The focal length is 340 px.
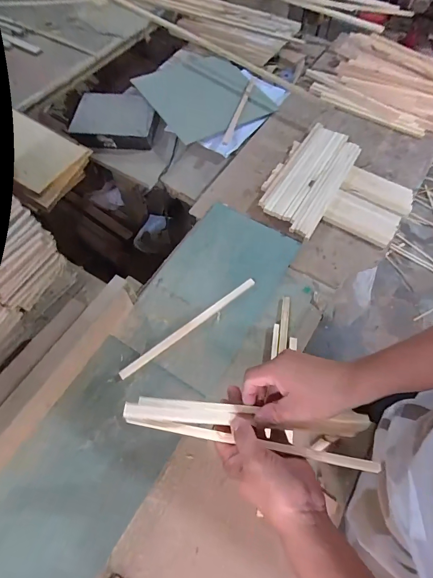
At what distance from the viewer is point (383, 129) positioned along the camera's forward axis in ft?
2.823

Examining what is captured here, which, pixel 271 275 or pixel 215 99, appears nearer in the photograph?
pixel 271 275

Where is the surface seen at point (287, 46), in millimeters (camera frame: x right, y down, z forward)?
(217, -737, 1034)

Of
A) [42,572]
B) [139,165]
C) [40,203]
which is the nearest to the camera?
[42,572]

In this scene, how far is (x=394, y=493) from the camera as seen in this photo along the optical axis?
38.0 cm

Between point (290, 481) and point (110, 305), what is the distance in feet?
1.382

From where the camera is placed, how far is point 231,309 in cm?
64.1

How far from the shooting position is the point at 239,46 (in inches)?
41.42

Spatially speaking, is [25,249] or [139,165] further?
[139,165]

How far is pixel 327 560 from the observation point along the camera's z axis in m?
0.300

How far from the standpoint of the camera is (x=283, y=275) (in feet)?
2.262

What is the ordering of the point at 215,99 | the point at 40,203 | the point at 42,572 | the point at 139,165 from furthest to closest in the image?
the point at 215,99
the point at 139,165
the point at 40,203
the point at 42,572

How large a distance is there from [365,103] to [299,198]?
381 millimetres

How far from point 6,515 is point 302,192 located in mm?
776

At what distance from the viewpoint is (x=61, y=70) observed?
97.8 centimetres

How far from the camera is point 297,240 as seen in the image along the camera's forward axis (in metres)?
0.722

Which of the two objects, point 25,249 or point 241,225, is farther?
point 241,225

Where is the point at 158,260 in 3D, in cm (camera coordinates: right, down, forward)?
(-21.1, -10.3, 123.2)

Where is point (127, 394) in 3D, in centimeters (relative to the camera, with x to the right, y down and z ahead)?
(-15.1, 17.8, 57.6)

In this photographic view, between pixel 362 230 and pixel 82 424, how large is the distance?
65.9 cm

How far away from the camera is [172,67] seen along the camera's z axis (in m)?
0.999

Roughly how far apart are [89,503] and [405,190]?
86.0 cm

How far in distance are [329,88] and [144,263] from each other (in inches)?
31.26
